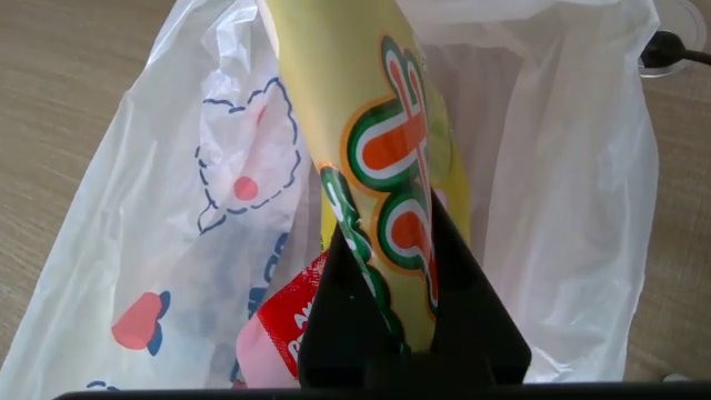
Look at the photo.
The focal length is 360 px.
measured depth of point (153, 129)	0.243m.
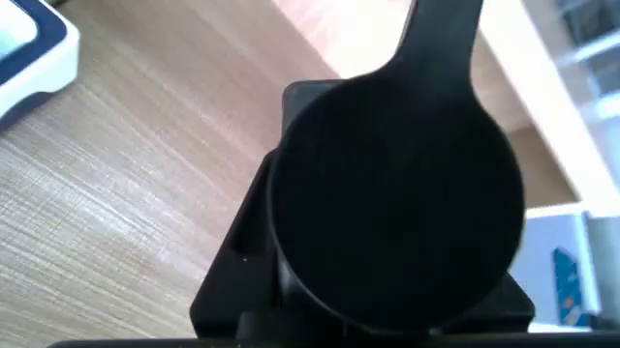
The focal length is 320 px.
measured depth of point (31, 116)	0.233m.
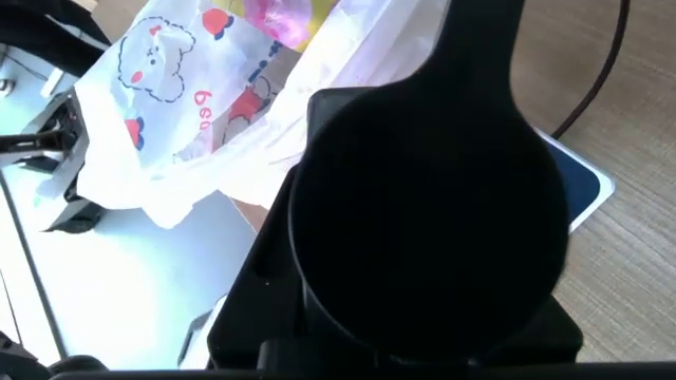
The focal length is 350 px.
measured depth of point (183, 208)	0.261m.
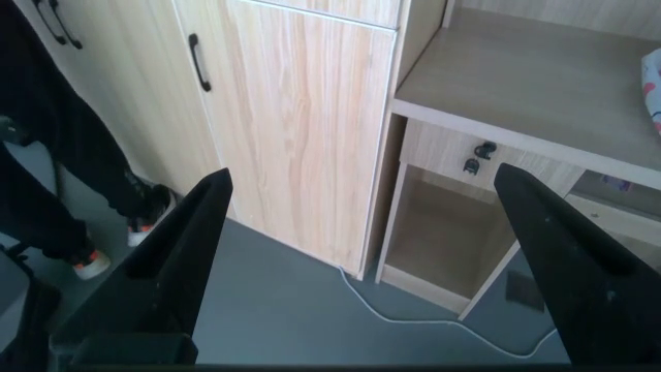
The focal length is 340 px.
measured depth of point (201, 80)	0.683m.
